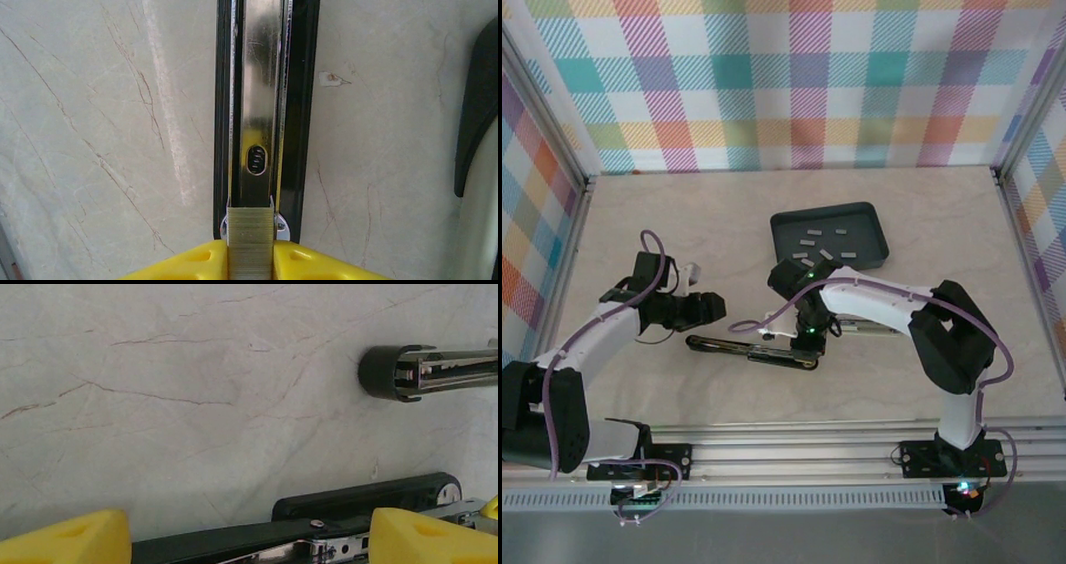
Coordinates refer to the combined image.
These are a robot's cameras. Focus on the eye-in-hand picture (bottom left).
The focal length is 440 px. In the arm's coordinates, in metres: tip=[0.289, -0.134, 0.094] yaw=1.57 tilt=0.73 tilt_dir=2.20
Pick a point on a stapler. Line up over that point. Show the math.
Stapler: pixel (231, 558)
Spot straight below the gripper: (120, 457)
Offset right in the image ≈ 0.032 m
Offset up in the image ≈ -0.038 m
Image right, in the arm's axes = (cos(yaw), sin(yaw)) = (cos(1.57), sin(1.57)) = (0.001, 1.000)
Image up, in the arm's axes = (-sin(yaw), cos(yaw)) = (-1.000, 0.001)
Move = offset right * image right + offset up * image up = 0.032 * (0.001, 1.000) + (-0.038) * (-1.000, 0.001) = (0.038, 0.032) m
Target = tip + move = (0.289, -0.134) + (0.038, 0.032) = (0.327, -0.102) m
Distance to move = sqrt(0.038^2 + 0.032^2) = 0.050 m
Lined up already (within 0.02 m)? 0.050 >= 0.02, so no
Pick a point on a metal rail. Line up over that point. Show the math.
Metal rail: pixel (474, 365)
Spot straight below the gripper: (120, 457)
Offset right in the image ≈ 0.195 m
Offset up in the image ≈ 0.028 m
Image right, in the arm's axes = (cos(yaw), sin(yaw)) = (cos(1.57), sin(1.57)) = (0.001, 1.000)
Image up, in the arm's axes = (-sin(yaw), cos(yaw)) = (-1.000, 0.001)
Move = offset right * image right + offset up * image up = 0.195 * (0.001, 1.000) + 0.028 * (-1.000, 0.001) = (-0.028, 0.195) m
Target = tip + move = (0.289, -0.134) + (-0.028, 0.195) = (0.261, 0.061) m
Distance to move = sqrt((-0.028)^2 + 0.195^2) = 0.197 m
Lined up already (within 0.02 m)? 0.197 >= 0.02, so no
